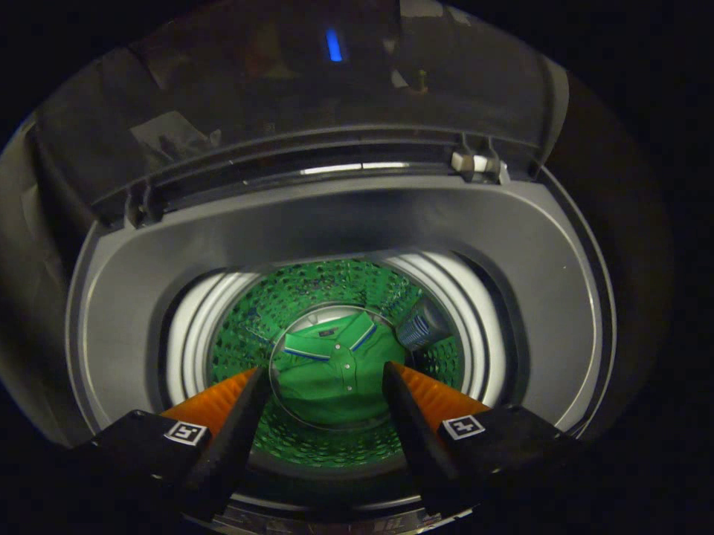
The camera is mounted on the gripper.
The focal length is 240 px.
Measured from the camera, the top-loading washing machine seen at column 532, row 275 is 13.0 cm away.
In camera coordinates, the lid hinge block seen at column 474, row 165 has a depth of 11.9 cm.
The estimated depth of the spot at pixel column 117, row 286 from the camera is 10.1 cm.
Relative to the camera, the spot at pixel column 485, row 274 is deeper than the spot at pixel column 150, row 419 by 11.9 cm.
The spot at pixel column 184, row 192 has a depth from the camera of 11.4 cm.
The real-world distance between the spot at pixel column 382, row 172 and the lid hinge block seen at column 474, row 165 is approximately 5.6 cm.
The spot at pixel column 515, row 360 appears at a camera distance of 13.5 cm.
